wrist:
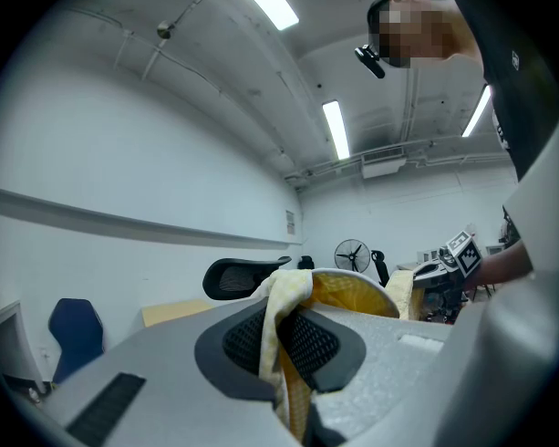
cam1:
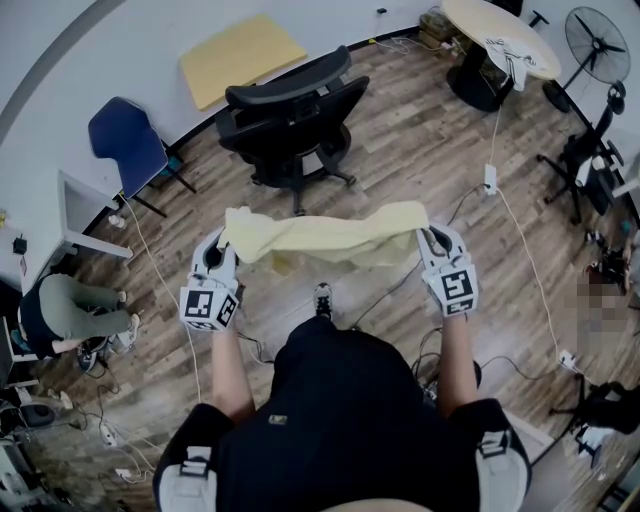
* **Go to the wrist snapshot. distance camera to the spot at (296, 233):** 3.5 m
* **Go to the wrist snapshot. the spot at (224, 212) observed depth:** 1.7 m
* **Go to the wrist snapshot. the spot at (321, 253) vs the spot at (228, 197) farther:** The spot at (321, 253)
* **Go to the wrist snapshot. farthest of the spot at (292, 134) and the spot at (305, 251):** The spot at (305, 251)
